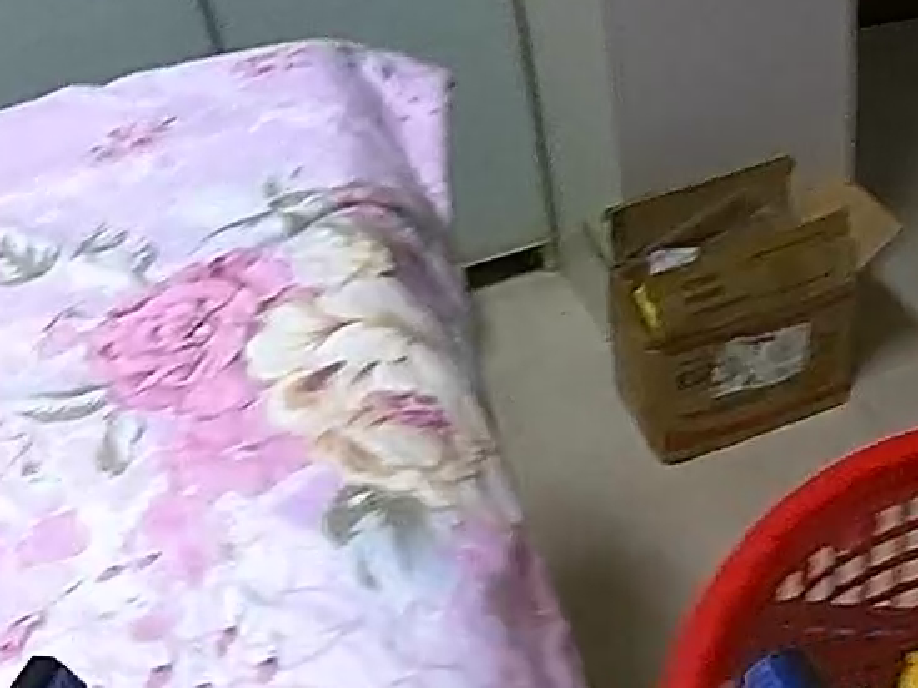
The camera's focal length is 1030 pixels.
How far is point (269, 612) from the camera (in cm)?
23.1
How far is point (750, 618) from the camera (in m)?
0.236
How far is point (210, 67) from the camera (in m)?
0.524
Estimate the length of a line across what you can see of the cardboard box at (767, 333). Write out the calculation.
Actual size ≈ 29.6 cm
Opposite edges: (721, 177), (793, 418)
Size in pixels = √((793 − 721)² + (418 − 177)²) = 252 px
